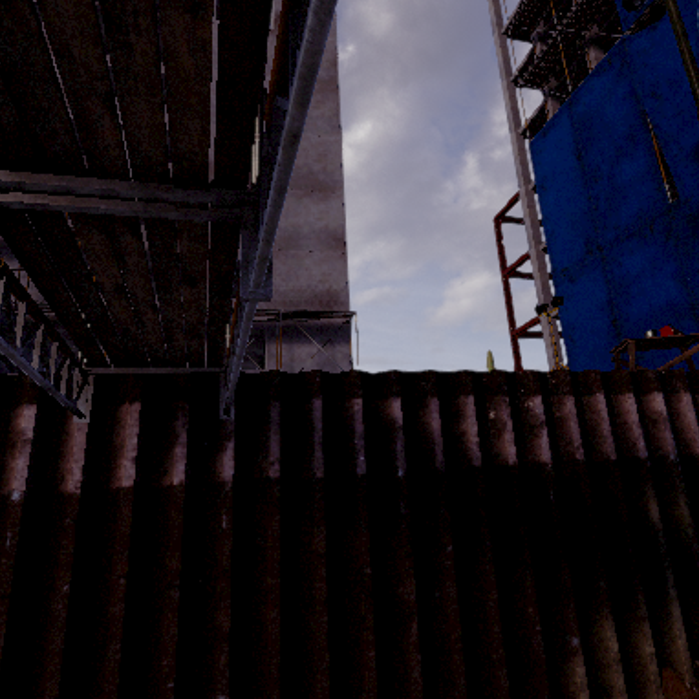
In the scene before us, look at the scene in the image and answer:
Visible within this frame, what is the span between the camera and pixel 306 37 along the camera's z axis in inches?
54.6

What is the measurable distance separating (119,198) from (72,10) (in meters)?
1.26

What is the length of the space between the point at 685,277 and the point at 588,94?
33.9 feet

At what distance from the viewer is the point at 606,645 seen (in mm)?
7234

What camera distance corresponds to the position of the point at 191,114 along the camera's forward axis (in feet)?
7.98

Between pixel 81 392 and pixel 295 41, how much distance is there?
5.44 m

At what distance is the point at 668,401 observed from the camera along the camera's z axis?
8.46 m

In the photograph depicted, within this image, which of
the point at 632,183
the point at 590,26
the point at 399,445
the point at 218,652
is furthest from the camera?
the point at 590,26

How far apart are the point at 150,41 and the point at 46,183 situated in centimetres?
113

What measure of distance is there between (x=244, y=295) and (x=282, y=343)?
2915 cm

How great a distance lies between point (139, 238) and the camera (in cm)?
364

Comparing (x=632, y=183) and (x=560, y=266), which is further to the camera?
(x=560, y=266)

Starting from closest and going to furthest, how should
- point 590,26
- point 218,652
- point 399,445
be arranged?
1. point 218,652
2. point 399,445
3. point 590,26

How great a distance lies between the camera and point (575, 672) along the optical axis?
7.06 m

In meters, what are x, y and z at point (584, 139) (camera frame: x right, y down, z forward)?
(10.75, -9.61, 24.94)

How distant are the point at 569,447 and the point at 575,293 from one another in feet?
65.6

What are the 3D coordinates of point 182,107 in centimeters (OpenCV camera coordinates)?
(-68, -102, 238)

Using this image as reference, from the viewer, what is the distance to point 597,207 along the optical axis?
2421 centimetres

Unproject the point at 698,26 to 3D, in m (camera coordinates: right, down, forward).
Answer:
(12.05, -11.17, 18.16)

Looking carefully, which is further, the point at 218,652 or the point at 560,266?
the point at 560,266

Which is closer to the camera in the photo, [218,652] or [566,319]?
[218,652]

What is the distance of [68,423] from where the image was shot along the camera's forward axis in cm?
662

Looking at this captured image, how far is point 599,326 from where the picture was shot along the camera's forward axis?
24377mm
